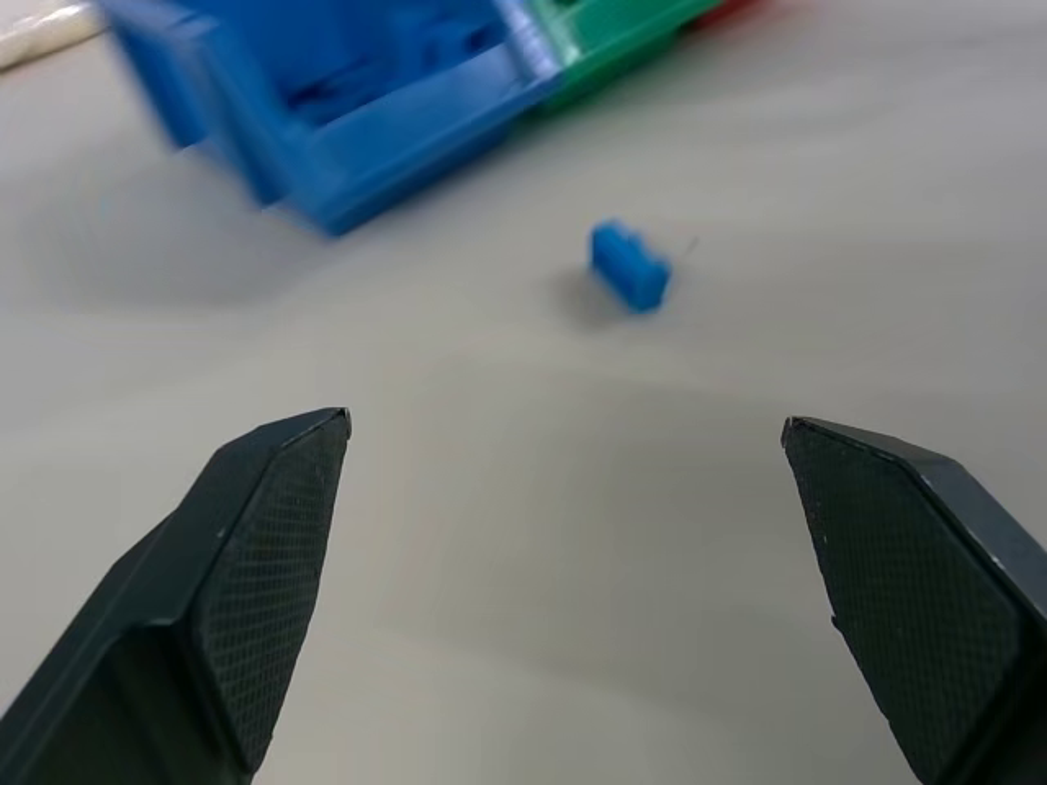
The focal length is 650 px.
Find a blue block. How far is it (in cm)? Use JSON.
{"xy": [632, 264], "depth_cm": 19.5}
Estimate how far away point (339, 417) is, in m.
0.095
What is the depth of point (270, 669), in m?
0.071
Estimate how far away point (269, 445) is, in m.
0.076
